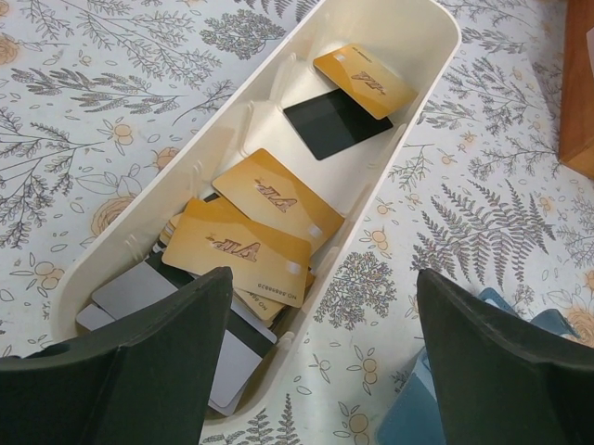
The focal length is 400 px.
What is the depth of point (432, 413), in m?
0.258
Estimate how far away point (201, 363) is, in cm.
11.5
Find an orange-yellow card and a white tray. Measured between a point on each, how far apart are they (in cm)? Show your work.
Orange-yellow card: pixel (350, 65), depth ≈ 35.1 cm
White tray: pixel (406, 31), depth ≈ 34.0 cm
Gap across the image ≈ 5.4 cm
Depth gap = 35.1 - 34.0 = 1.1 cm
Distance = √(gap across the image² + depth gap²) = √(5.4² + 1.1²) = 5.5 cm
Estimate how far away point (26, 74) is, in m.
0.278
